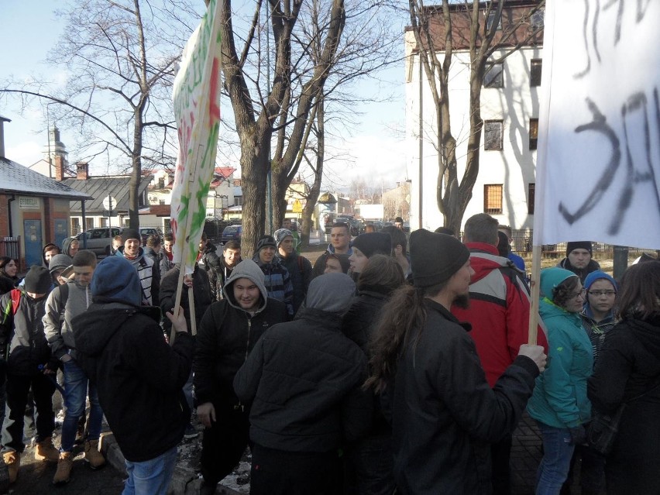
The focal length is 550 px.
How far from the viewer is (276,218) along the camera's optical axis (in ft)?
40.6

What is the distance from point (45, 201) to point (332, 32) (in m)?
22.7

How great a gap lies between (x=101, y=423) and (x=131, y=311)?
2.35 meters

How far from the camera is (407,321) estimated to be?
219cm

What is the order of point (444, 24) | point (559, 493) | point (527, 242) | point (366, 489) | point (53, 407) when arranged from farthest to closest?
point (527, 242) > point (444, 24) > point (53, 407) > point (559, 493) > point (366, 489)

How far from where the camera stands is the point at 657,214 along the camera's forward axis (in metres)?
1.76

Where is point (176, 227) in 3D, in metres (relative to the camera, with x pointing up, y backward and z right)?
(0.12, -3.25, -0.91)

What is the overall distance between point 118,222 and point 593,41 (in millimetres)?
60577

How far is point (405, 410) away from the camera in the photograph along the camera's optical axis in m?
2.17

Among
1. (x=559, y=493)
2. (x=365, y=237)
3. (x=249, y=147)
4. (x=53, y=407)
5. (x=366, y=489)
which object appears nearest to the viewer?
(x=366, y=489)

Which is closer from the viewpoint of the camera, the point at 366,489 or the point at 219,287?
the point at 366,489

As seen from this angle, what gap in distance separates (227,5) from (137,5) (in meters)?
9.86

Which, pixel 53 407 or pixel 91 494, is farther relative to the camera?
pixel 53 407

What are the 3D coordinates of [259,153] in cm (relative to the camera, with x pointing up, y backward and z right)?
(142, -833, -108)

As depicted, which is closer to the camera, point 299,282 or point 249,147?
point 299,282

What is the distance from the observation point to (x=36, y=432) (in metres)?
4.93

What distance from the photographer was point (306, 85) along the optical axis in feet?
32.0

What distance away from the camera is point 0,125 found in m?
27.8

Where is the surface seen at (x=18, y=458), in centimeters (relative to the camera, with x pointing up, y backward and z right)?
(-174, -452, -256)

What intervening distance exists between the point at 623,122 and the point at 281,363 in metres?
1.77

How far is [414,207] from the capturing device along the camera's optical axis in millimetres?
33938

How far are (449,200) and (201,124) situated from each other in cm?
1549

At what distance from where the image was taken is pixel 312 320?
273 cm
